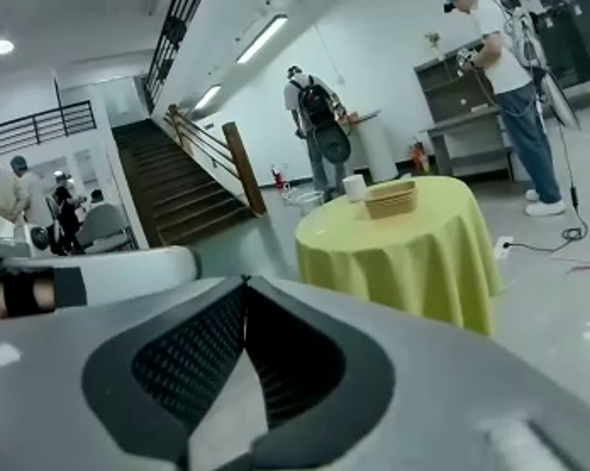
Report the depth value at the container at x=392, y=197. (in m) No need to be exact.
I'd say 0.70 m.
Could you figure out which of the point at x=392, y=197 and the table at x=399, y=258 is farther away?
The farther one is the point at x=392, y=197.
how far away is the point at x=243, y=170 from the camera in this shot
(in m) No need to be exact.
Looks like 3.00 m.
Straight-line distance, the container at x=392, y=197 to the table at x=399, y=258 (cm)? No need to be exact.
They're about 18 cm apart.
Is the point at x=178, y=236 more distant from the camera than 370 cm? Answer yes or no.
no
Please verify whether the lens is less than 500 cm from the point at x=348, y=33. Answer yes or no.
yes
